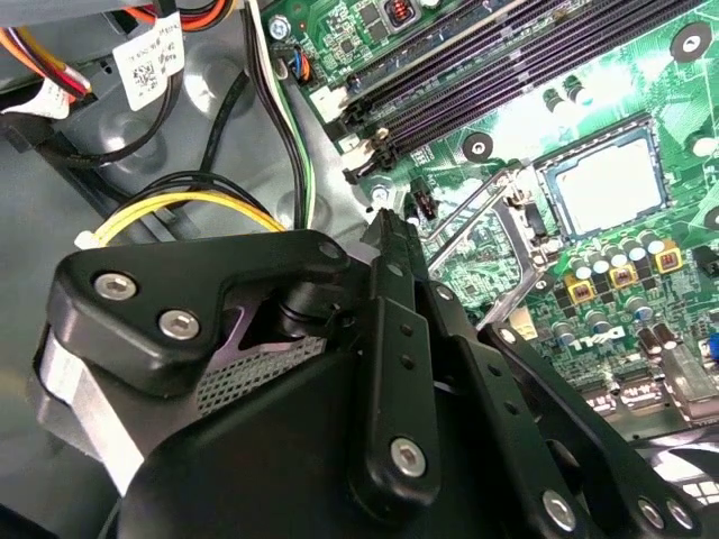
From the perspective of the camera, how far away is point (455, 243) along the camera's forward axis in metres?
0.20

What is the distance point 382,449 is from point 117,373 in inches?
1.69

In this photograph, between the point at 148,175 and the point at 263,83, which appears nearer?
the point at 263,83

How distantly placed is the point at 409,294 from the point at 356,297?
14 mm

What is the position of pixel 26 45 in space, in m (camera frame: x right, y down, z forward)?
(-0.076, -0.051, 0.101)

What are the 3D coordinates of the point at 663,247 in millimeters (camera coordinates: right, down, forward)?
(128, -8, 184)

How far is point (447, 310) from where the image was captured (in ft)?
0.39

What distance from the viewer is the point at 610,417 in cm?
24.4

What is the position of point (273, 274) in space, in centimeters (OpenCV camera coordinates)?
(-1.9, 0.2, 9.8)

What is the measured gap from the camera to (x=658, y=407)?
0.762ft

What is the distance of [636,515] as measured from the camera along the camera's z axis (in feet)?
0.24

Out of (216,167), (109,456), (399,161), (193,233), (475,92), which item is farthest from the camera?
(193,233)

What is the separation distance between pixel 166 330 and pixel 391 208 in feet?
0.45

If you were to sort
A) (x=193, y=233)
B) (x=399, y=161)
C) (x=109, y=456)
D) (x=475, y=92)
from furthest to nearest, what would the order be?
1. (x=193, y=233)
2. (x=399, y=161)
3. (x=475, y=92)
4. (x=109, y=456)

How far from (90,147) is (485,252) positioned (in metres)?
0.19

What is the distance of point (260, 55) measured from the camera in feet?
0.51

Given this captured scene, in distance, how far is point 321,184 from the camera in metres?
0.20

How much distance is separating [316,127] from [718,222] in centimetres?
17.2

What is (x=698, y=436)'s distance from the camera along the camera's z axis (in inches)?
7.16

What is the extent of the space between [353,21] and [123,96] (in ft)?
0.34

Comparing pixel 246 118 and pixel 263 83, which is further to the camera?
pixel 246 118

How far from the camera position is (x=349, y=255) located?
0.13m
